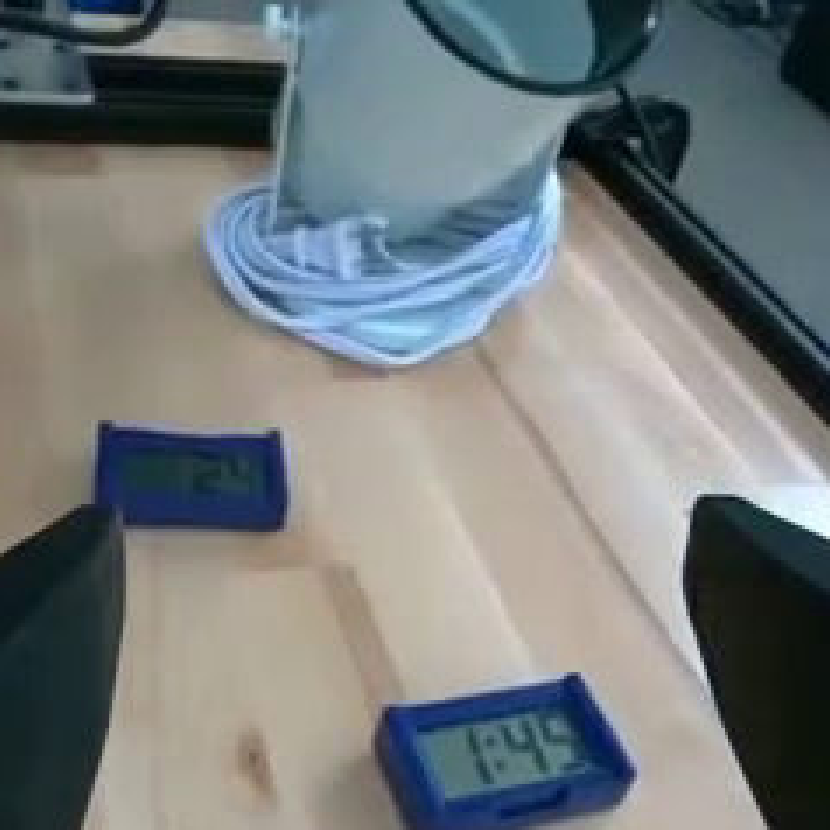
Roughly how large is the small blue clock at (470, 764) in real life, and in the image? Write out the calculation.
Physical span ≈ 6.4 cm
Edge pixels: (389, 782), (615, 735)
Apparent span = √((615 - 389)² + (782 - 735)²) = 231 px
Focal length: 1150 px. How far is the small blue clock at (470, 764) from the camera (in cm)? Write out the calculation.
Distance from the camera = focal length · physical span / apparent span = 1150 · 6.4 / 231 = 31.9 cm
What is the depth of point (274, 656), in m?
0.333
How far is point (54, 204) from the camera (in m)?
0.523
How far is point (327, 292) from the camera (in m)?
0.461
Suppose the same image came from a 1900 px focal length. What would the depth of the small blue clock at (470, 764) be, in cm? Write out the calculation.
Distance from the camera = focal length · physical span / apparent span = 1900 · 6.4 / 231 = 52.6 cm
